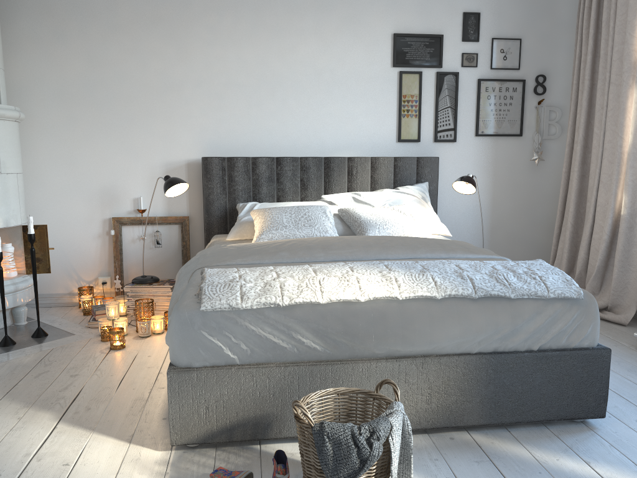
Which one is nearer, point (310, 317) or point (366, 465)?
point (366, 465)

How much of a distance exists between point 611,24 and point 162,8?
292 cm

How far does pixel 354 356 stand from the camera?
1.98m

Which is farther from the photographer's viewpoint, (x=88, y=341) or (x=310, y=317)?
(x=88, y=341)

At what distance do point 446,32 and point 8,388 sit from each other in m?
3.54

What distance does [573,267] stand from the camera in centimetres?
389

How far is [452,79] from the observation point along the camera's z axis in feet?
13.3

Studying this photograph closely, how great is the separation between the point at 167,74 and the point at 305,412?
2.98 metres

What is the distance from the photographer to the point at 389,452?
62.4 inches

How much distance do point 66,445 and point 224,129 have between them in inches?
97.2

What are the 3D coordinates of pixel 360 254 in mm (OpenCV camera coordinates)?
(205, 25, 2687)

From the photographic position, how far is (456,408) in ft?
6.71

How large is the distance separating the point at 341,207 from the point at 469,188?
86cm

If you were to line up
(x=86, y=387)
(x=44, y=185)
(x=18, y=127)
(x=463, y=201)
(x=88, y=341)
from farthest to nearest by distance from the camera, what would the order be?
(x=463, y=201), (x=44, y=185), (x=18, y=127), (x=88, y=341), (x=86, y=387)

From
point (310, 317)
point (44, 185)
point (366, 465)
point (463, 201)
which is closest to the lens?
point (366, 465)

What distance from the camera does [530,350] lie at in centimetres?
206

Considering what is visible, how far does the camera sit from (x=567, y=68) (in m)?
4.15

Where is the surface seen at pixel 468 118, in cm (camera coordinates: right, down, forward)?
(112, -97, 412)

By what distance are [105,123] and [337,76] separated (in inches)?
65.1

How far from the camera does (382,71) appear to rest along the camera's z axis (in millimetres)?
3981

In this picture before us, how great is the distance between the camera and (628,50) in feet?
10.8

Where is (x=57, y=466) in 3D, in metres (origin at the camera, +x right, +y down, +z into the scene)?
(-0.88, 0.74, 1.87)

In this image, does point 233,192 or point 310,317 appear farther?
point 233,192
